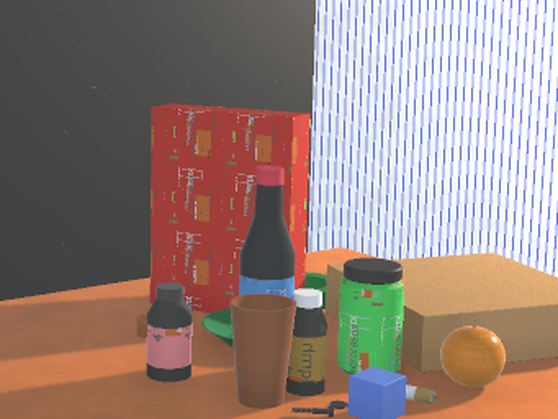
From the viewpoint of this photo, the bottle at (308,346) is 117 cm away.
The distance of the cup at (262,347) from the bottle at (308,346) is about 7 cm.
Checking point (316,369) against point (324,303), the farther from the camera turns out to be point (324,303).
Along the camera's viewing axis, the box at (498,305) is 131 cm out.
